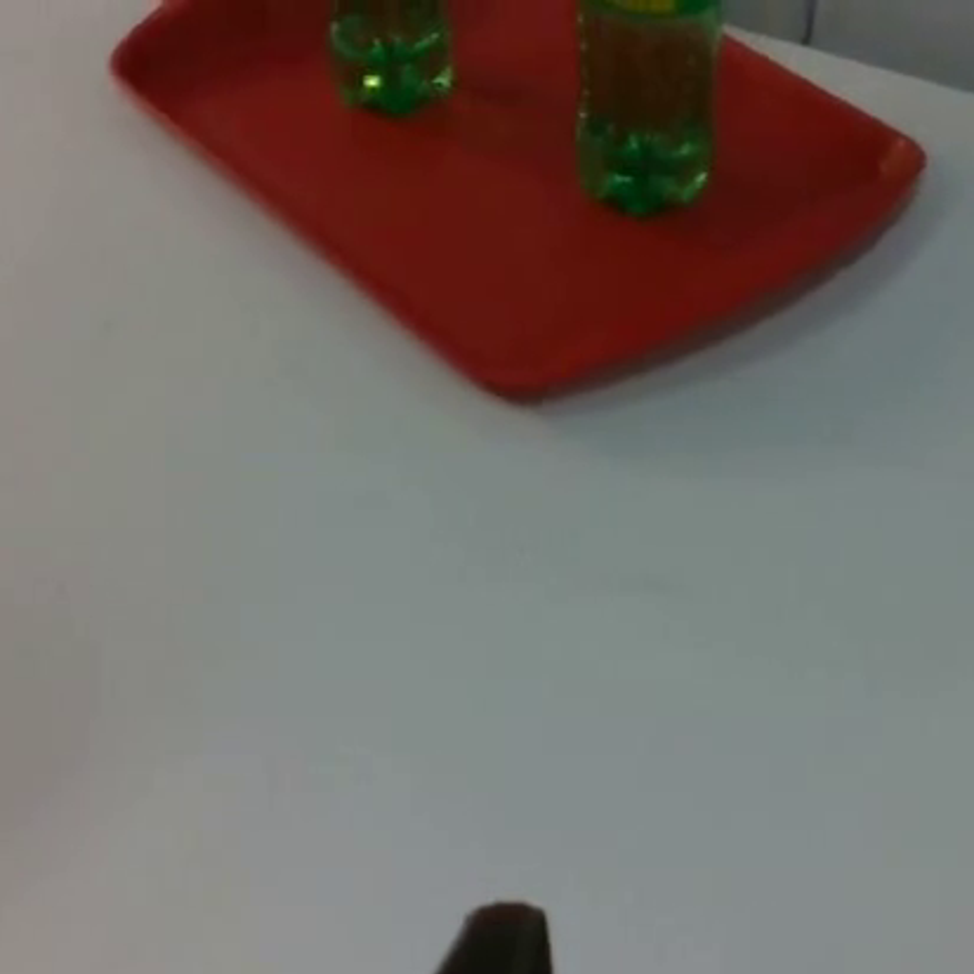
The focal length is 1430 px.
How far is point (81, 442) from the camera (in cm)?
57.3
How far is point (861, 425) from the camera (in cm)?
57.4
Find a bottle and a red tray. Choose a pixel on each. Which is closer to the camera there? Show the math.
Bottle: pixel (647, 48), depth ≈ 60.3 cm
Red tray: pixel (453, 211), depth ≈ 66.6 cm
Comparison: 60.3 < 66.6
Closer: bottle
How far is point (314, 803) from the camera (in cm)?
46.0
